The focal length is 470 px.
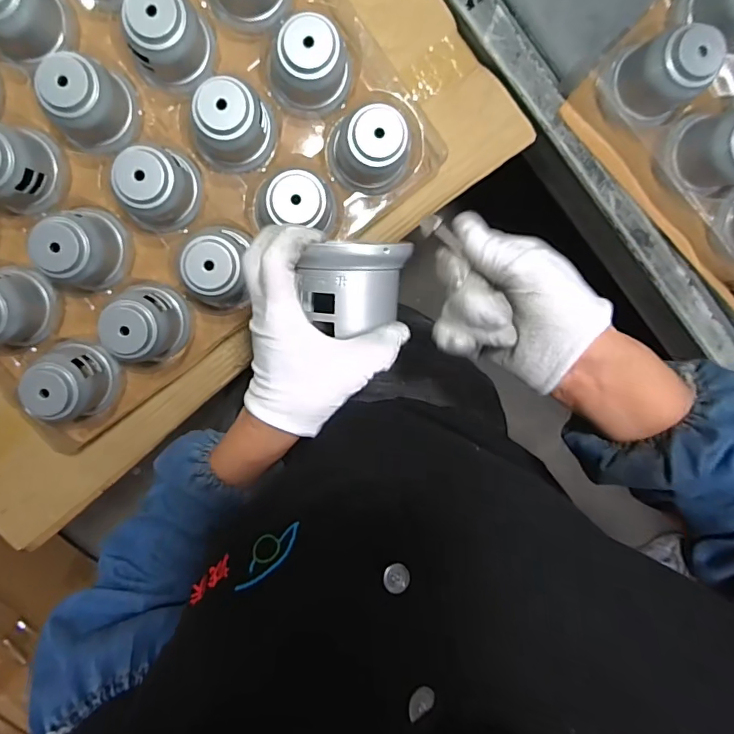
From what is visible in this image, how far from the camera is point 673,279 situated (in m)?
0.598

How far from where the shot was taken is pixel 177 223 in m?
0.499

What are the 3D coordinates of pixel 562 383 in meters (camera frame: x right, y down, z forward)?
(0.118, 0.008, 0.304)

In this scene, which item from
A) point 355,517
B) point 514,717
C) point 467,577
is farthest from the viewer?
point 355,517

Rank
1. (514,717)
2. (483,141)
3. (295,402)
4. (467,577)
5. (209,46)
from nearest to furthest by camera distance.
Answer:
(514,717) → (467,577) → (295,402) → (209,46) → (483,141)

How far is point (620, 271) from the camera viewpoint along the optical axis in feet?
2.152

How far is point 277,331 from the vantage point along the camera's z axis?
0.953 ft

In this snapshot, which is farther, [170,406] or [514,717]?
[170,406]

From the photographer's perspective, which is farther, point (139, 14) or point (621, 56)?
point (621, 56)

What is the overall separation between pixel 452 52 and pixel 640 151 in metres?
0.241

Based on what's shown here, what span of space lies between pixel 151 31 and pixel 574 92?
0.456 metres

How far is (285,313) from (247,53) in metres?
0.374

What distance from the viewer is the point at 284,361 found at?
0.295 m

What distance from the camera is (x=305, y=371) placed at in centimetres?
29.9

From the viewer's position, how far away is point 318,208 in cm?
45.0

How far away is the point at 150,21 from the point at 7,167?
7.65 inches

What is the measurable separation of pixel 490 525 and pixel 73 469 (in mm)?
529

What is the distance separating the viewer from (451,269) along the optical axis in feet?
0.931

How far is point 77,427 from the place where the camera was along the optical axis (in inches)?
21.18

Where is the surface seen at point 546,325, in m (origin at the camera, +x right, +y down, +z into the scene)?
(0.100, -0.025, 0.279)

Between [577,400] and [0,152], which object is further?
[0,152]

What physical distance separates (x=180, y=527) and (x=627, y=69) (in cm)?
63.0

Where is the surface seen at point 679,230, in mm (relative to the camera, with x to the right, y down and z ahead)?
(372, -167, 595)
